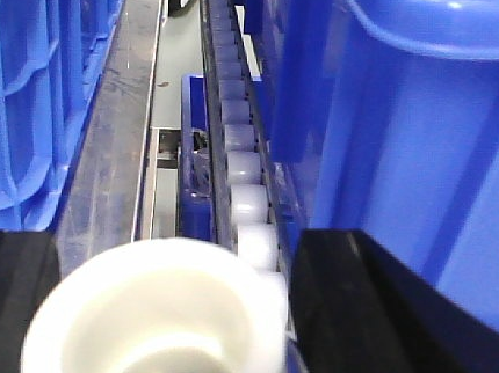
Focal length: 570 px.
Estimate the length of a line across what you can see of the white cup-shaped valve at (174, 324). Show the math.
Actual span ≈ 3.6 cm
Edges: (31, 324), (283, 324)
Span in the image = 283 - 31 = 252 px
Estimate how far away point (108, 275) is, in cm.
9.3
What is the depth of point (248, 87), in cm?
45.9
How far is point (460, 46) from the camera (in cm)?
14.9
